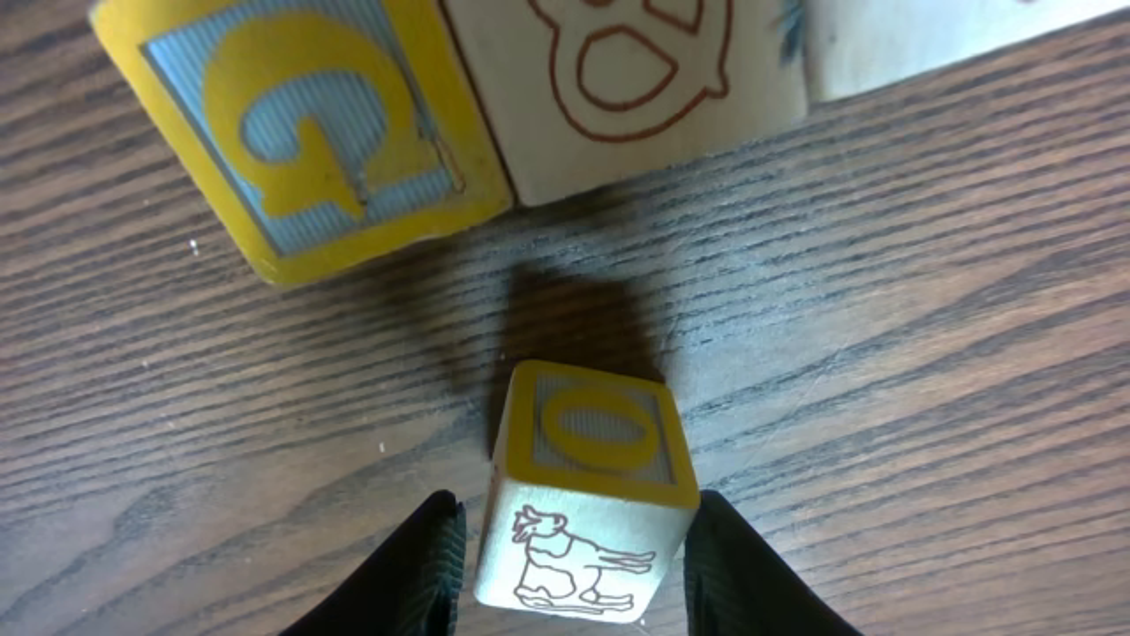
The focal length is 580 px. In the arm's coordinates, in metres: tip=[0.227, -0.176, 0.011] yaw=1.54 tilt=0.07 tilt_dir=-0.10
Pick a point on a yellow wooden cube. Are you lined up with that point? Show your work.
Yellow wooden cube: at (594, 488)
Going straight down, the gripper lands at: (561, 522)
Error right in the image ~ 0.005 m
Error up in the image ~ 0.013 m
Image right, in the arm's axes = (cos(yaw), sin(yaw)) = (cos(1.54), sin(1.54)) = (0.031, 1.000)
Image up, in the arm's axes = (-sin(yaw), cos(yaw)) = (-1.000, 0.031)
Move = error right * image right + error up * image up = 0.005 * (0.031, 1.000) + 0.013 * (-1.000, 0.031) = (-0.013, 0.005) m
Goal = tip + move = (0.227, -0.176) + (-0.013, 0.005) = (0.214, -0.171) m
Length of the move = sqrt((-0.013)**2 + 0.005**2) = 0.014 m
Lined up (within 0.02 m)? 0.014 < 0.02, so yes
